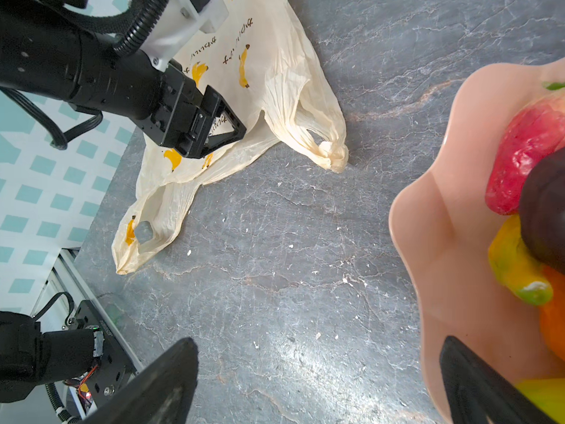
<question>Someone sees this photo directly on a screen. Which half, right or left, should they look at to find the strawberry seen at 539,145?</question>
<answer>right</answer>
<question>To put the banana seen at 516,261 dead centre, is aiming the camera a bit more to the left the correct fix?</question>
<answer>no</answer>
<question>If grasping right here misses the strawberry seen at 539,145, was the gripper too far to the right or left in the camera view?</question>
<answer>left</answer>
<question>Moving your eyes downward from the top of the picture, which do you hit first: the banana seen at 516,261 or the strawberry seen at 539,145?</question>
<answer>the strawberry</answer>
